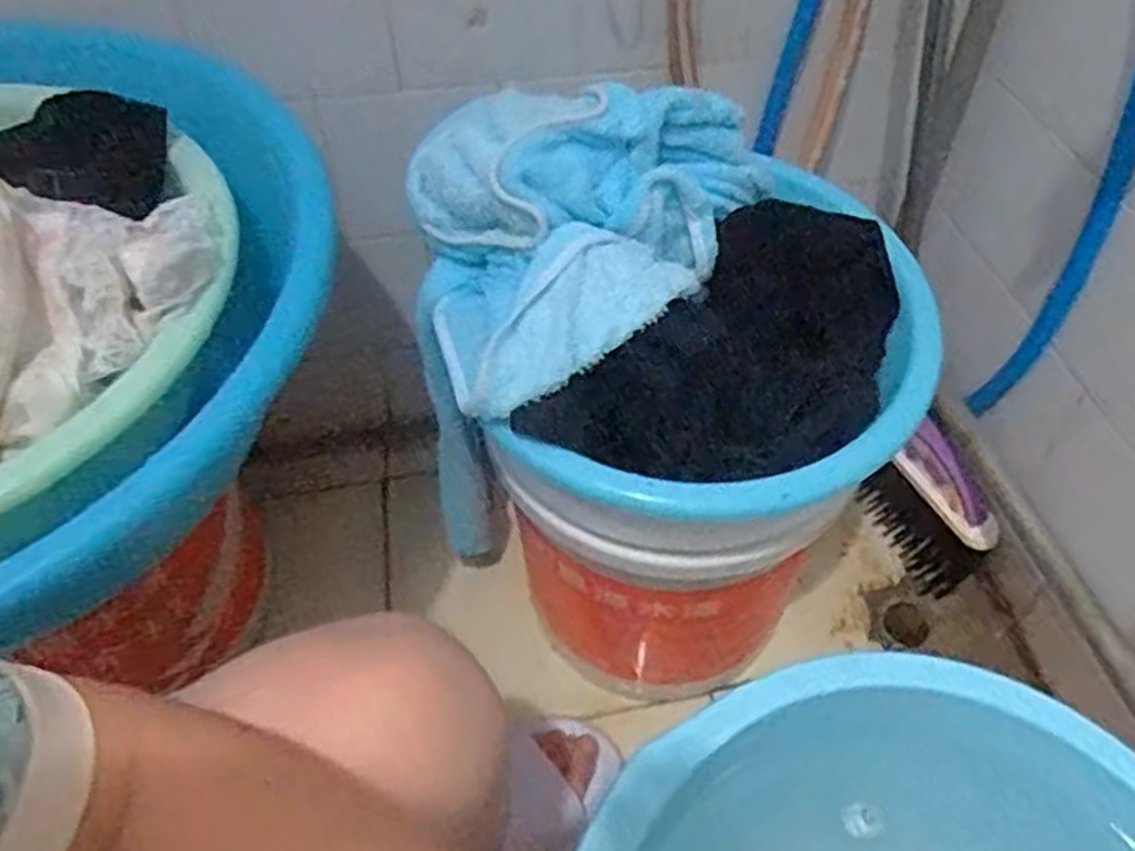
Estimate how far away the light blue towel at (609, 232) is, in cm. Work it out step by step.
Edges: (406, 190), (767, 190)
Real span ≈ 23.3 cm
Span in the image = 767 − 406 = 361 px
Focal length ≈ 870 px
Distance = focal length × real span / span in the image = 870 × 23.3 / 361 = 56.2 cm
